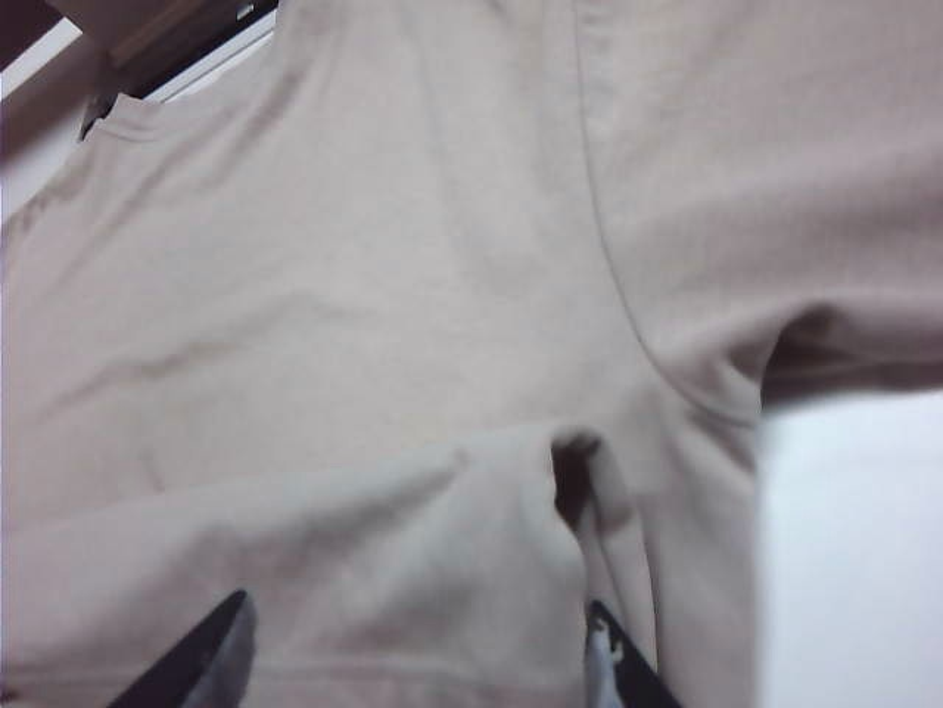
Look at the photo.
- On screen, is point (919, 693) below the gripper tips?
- Yep.
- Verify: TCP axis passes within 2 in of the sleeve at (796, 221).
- nope
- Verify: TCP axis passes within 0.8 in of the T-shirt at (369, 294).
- nope
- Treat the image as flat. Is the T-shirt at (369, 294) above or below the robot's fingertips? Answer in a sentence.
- In the image, the T-shirt at (369, 294) is above the robot's fingertips.
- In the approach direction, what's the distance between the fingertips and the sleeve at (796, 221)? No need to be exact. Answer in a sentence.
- The sleeve at (796, 221) lies ahead of the gripper tips, along the gripper axis, by 11 cm.
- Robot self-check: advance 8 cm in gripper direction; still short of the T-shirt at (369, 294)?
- yep
